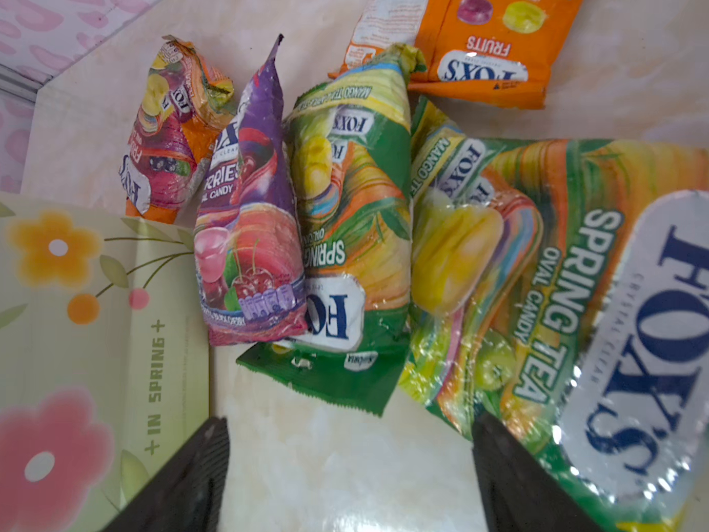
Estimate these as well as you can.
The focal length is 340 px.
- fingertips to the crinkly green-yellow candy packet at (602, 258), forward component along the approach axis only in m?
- 0.047 metres.
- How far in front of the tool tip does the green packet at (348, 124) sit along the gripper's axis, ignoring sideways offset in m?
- 0.108 metres.
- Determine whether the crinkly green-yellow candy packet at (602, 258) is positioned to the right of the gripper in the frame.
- Yes.
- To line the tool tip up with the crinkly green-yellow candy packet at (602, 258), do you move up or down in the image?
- Up.
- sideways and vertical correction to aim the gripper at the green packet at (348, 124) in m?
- 0.000 metres to the left, 0.060 metres up.
